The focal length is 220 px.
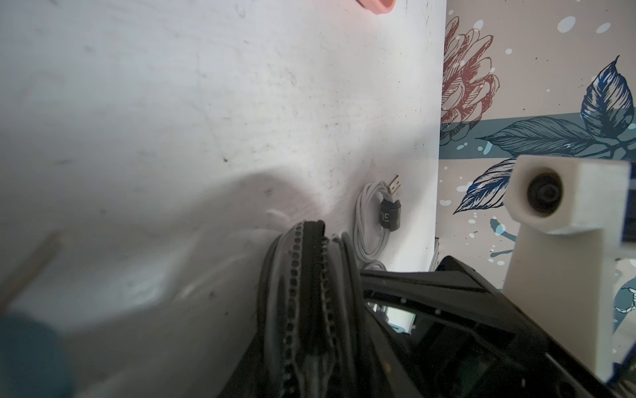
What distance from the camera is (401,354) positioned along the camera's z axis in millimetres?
94

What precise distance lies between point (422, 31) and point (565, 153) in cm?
42.0

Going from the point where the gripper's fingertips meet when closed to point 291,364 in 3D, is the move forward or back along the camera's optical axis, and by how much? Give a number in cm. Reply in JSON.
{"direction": "back", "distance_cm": 3.2}

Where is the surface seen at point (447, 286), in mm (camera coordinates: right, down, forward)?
(70, 46, 120)

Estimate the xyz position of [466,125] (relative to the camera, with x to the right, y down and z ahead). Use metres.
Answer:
(0.369, -0.159, 0.548)

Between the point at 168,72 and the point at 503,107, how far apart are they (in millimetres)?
651

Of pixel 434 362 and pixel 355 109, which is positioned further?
pixel 355 109

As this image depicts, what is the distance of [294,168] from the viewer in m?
0.11

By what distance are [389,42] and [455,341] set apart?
0.710 ft

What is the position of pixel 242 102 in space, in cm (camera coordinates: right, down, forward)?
(-2.7, -3.1, 8.1)

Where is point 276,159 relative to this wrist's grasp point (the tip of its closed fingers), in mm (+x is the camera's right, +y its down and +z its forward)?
(-17, -65, 2)

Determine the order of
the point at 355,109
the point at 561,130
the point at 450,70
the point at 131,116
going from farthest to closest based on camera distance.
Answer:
1. the point at 450,70
2. the point at 561,130
3. the point at 355,109
4. the point at 131,116

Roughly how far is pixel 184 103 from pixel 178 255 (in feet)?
0.14

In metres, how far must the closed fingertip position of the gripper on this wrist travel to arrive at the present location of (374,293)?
0.03

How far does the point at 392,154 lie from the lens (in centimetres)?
23.4

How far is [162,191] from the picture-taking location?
6.3 centimetres

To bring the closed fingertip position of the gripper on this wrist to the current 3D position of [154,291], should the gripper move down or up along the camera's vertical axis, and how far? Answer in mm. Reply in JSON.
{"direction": "up", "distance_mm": 25}

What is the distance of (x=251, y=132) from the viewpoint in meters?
0.09

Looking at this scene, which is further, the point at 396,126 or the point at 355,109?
the point at 396,126

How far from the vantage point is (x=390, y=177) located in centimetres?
23.5

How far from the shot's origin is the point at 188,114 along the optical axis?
6.6 centimetres

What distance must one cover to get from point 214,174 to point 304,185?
4.9cm

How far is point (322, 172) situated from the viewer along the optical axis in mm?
128

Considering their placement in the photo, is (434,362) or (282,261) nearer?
(282,261)

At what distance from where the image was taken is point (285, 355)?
0.208 ft

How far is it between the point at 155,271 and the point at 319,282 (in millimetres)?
50

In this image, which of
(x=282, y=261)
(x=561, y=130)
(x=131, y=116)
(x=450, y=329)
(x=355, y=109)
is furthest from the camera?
(x=561, y=130)
